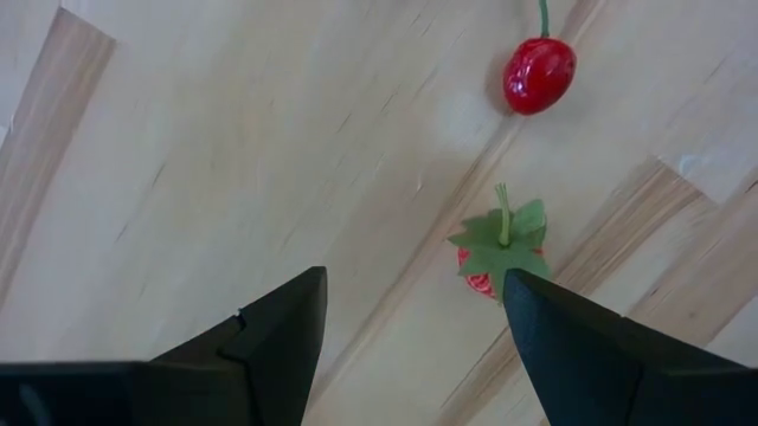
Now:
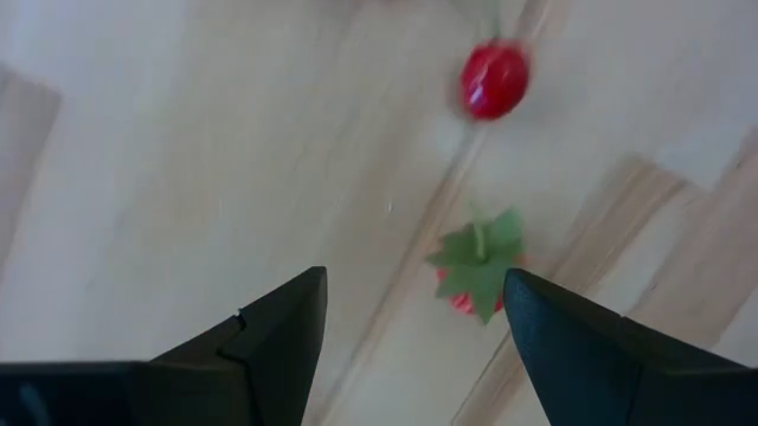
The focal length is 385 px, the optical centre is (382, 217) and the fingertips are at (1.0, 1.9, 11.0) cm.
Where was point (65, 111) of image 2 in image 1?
[117, 61]
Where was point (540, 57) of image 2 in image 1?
[582, 57]
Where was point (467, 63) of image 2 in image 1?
[513, 56]
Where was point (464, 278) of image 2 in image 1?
[485, 260]
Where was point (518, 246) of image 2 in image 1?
[541, 235]
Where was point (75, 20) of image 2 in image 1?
out of view
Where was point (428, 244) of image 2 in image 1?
[447, 229]
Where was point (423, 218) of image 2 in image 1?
[447, 204]
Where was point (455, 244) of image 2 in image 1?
[479, 227]
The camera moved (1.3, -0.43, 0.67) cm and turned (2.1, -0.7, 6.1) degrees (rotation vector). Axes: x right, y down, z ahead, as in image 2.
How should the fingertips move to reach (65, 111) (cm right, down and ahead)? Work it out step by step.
Match in image 1: (117, 61)
Lens distortion: small
Without the rotation = (117, 61) rotated by (-2.1, 0.7, -6.1) degrees = (113, 106)
Shift in x = 113 − 65 = 48 px
Pixels from centre = 113 − 382 = -269 px
Depth = (focal length × move right − pixels from centre × move ahead) ÷ shift = (385 × 1.3 − (-269) × 0.67) ÷ 48 = (500.5 − (-180.23)) ÷ 48 = 680.73 ÷ 48 = 14.2 cm
Right of the camera ≈ -11.9 cm
Down from the camera ≈ -4.0 cm
Offset = (right, down, depth) − fingertips = (-11.9, -4.0, 14.2) − (1.0, 1.9, 11.0) = (-12.9, -5.9, 3.2) cm
Would closing now pinch that exact spot? no
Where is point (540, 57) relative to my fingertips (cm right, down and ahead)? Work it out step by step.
Match in image 1: (582, 57)
Lens distortion: small
Without the rotation = (582, 57) rotated by (-2.1, 0.7, -6.1) degrees = (568, 52)
Shift in x = 568 − 540 = 28 px
Pixels from centre = 568 − 382 = 186 px
Depth = (focal length × move right − pixels from centre × move ahead) ÷ shift = (385 × 1.3 − 186 × 0.67) ÷ 28 = (500.5 − 124.62) ÷ 28 = 375.88 ÷ 28 = 13.4 cm
Right of the camera = (x − centre x) × depth ÷ focal length = (540 − 382) × 13.4 ÷ 385 = 5.5 cm
Down from the camera = (y − centre y) × depth ÷ focal length = (57 − 217) × 13.4 ÷ 385 = -5.6 cm
Offset = (right, down, depth) − fingertips = (5.5, -5.6, 13.4) − (1.0, 1.9, 11.0) = (4.5, -7.5, 2.4) cm
Would closing now pinch that exact spot? no
